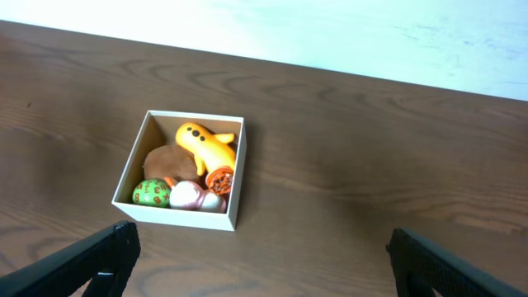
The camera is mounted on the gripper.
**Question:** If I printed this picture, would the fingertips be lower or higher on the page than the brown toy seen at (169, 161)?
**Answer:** lower

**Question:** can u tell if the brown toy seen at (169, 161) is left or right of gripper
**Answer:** left

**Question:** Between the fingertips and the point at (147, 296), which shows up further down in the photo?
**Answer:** the point at (147, 296)

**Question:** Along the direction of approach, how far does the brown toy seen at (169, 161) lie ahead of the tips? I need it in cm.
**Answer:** 34.6

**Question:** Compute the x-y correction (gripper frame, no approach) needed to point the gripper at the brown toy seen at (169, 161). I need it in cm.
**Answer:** left 16.5, down 14.7

